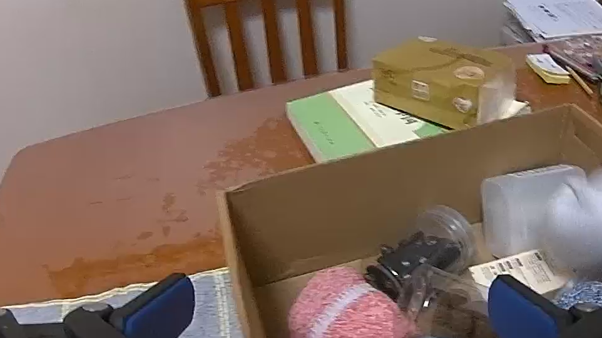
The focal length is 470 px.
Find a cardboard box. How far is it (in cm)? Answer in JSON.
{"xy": [432, 79], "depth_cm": 40.9}
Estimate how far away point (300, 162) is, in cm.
44.0
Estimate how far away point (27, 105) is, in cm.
90.9
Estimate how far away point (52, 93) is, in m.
0.915
